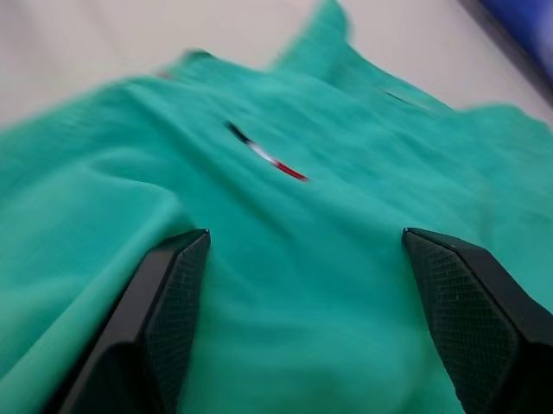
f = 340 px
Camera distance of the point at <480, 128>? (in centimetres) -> 20.9
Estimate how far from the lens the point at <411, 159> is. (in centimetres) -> 17.5
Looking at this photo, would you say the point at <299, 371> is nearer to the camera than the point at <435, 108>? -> Yes
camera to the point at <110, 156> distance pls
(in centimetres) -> 10.5
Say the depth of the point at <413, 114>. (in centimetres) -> 20.4
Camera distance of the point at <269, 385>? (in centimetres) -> 8.4
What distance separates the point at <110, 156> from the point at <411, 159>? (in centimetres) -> 14.0
